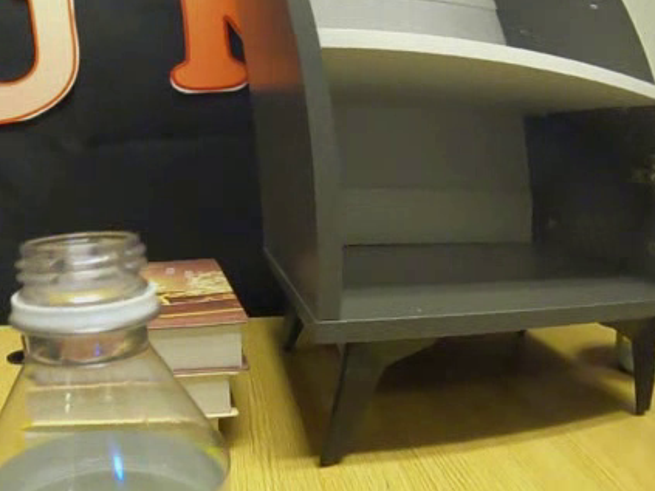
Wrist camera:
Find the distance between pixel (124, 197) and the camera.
about 70.2 centimeters
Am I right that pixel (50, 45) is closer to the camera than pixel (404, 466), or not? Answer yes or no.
no
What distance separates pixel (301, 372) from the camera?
about 54.3 centimeters
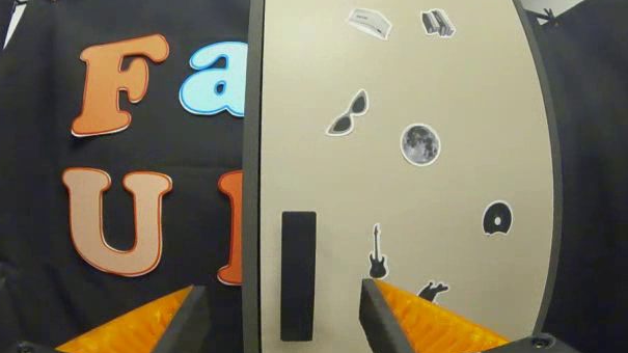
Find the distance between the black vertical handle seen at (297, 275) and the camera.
about 28.0 centimeters
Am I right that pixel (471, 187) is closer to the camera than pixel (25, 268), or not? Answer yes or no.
yes
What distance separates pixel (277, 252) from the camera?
about 30.4 centimeters
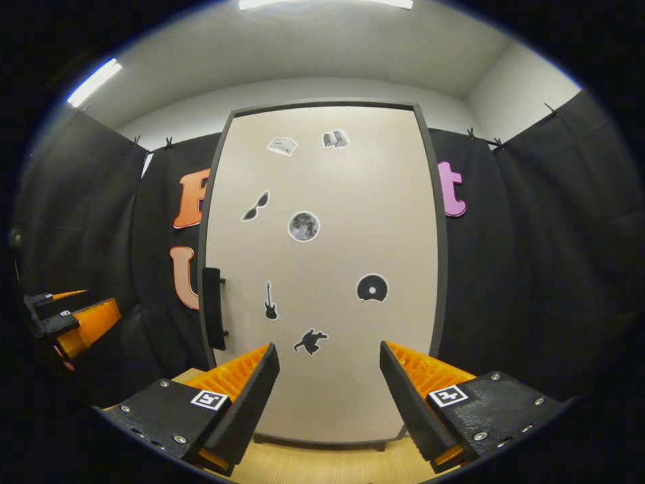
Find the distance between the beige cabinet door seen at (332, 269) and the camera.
about 32.4 centimeters
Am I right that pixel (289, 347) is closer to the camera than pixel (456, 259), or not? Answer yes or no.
yes
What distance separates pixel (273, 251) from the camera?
about 33.8 centimeters
